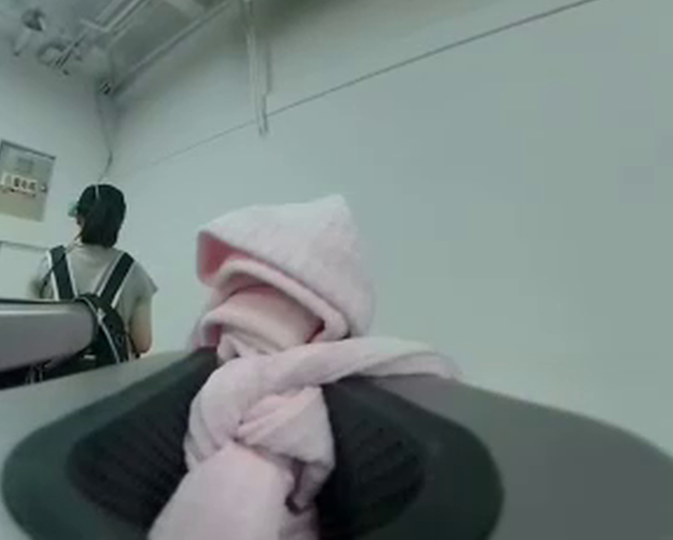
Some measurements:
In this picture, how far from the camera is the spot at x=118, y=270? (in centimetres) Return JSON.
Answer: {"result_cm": 114.9}
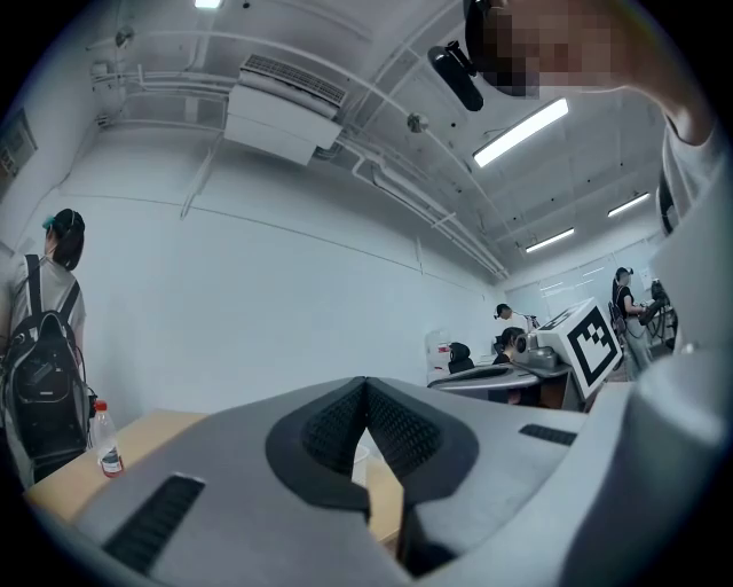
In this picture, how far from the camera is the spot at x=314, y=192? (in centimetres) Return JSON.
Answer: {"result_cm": 167.8}
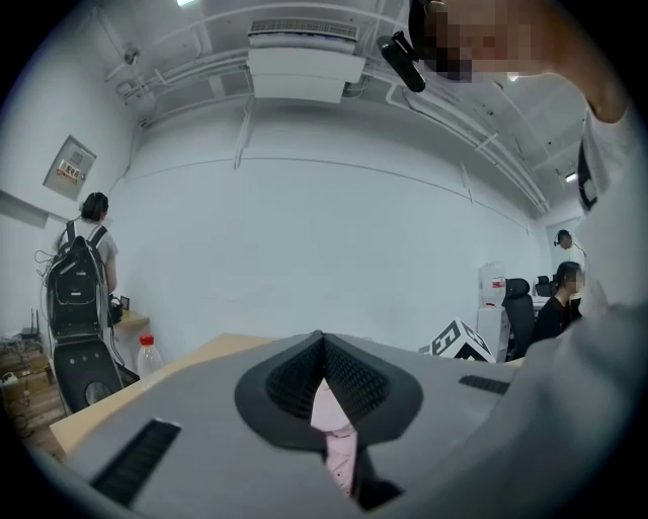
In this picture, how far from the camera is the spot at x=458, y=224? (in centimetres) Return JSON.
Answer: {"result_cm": 135.1}
